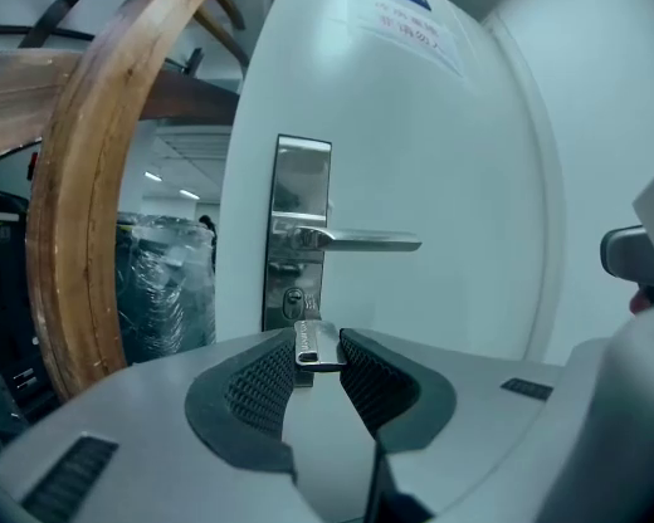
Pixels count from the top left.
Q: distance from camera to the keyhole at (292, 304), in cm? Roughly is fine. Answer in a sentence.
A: Along the camera's viewing axis, the keyhole at (292, 304) is 21 centimeters out.
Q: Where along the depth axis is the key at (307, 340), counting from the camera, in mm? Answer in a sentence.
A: The range from the camera to the key at (307, 340) is 113 millimeters.
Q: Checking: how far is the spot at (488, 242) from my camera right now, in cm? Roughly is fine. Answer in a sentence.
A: From the lens, the spot at (488, 242) is about 31 centimeters away.
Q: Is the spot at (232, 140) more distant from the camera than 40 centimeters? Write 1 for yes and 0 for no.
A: 0
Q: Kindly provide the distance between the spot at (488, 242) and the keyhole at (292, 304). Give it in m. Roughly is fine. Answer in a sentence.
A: As the crow flies, the spot at (488, 242) to the keyhole at (292, 304) is 0.38 meters.
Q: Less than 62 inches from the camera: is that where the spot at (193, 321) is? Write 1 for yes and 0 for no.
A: 1
